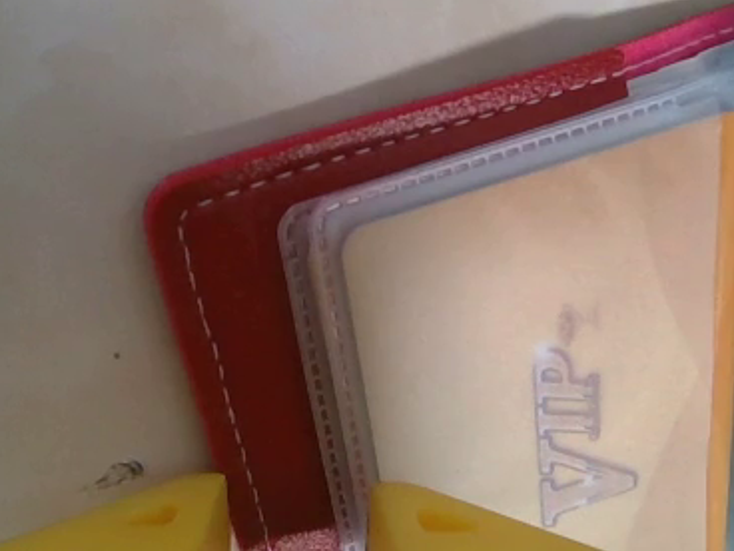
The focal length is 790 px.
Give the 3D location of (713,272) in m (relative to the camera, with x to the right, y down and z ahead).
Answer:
(0.046, -0.001, 0.109)

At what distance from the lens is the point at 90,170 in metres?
0.075

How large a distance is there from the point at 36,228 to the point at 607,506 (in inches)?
3.42

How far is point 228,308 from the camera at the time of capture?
0.274 feet

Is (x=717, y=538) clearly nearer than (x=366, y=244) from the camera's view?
No

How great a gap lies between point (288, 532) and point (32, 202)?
5.1cm

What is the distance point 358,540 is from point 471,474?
0.017 m

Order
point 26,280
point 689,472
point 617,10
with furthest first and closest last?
point 689,472
point 617,10
point 26,280

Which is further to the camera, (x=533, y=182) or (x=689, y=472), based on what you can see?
(x=689, y=472)

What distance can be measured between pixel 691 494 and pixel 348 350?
6.6cm

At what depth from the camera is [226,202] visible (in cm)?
8.0

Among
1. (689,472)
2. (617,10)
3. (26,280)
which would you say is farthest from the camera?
(689,472)

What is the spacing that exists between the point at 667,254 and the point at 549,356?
2.0 centimetres

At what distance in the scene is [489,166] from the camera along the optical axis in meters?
0.090

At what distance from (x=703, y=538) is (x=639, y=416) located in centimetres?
3.2

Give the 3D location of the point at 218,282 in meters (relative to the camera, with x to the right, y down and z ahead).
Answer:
(-0.016, 0.001, 0.082)

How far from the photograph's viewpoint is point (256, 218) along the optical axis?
8.1cm

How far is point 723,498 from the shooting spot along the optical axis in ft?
0.422

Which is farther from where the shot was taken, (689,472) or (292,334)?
(689,472)

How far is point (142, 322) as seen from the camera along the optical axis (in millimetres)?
83

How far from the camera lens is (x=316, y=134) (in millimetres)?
83

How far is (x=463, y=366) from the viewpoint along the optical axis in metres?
0.096

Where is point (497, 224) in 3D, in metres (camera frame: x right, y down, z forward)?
(0.015, -0.006, 0.092)
